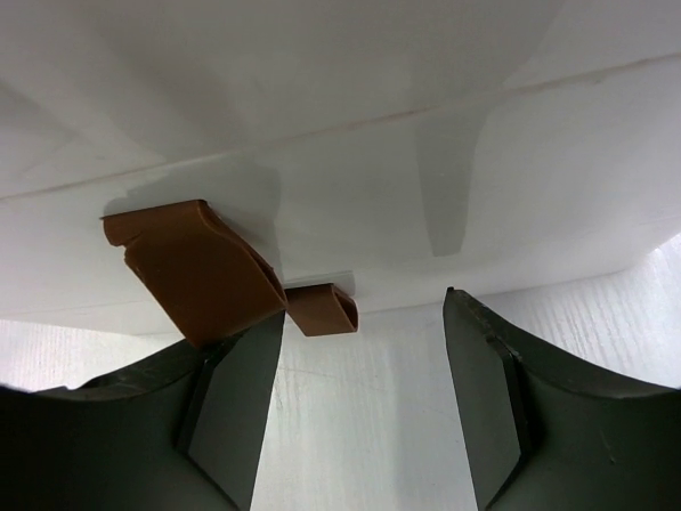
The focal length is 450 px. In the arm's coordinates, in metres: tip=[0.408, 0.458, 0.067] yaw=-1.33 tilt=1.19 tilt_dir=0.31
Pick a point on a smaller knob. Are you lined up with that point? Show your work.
Smaller knob: at (322, 309)
Where the gripper would land if lowered straight down: (361, 298)
Error right in the image ≈ -0.012 m
Error up in the image ≈ -0.004 m
Image right, in the arm's axes = (cos(yaw), sin(yaw)) = (cos(-1.33), sin(-1.33)) = (0.238, -0.971)
Image up, in the arm's axes = (-sin(yaw), cos(yaw)) = (0.971, 0.238)
Move = error right × image right + error up × image up = -0.012 × (0.238, -0.971) + (-0.004) × (0.971, 0.238) = (-0.007, 0.011) m
New position = tip + move = (0.408, 0.458) + (-0.007, 0.011) = (0.401, 0.469) m
Length of the move = √((-0.007)² + 0.011²) = 0.013 m
Lined up (within 0.02 m)? 0.013 < 0.02, so yes
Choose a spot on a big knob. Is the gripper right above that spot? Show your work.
Big knob: at (188, 269)
Where the gripper would land if lowered straight down: (361, 298)
Error right in the image ≈ -0.019 m
Error up in the image ≈ -0.008 m (measured parallel to the ground, though from here the point appears above the landing spot)
Image right, in the arm's axes = (cos(yaw), sin(yaw)) = (cos(-1.33), sin(-1.33)) = (0.238, -0.971)
Image up, in the arm's axes = (-sin(yaw), cos(yaw)) = (0.971, 0.238)
Move = error right × image right + error up × image up = -0.019 × (0.238, -0.971) + (-0.008) × (0.971, 0.238) = (-0.012, 0.017) m
New position = tip + move = (0.408, 0.458) + (-0.012, 0.017) = (0.396, 0.475) m
Length of the move = √((-0.012)² + 0.017²) = 0.021 m
Lined up (within 0.02 m)? 0.021 ≥ 0.02, so no
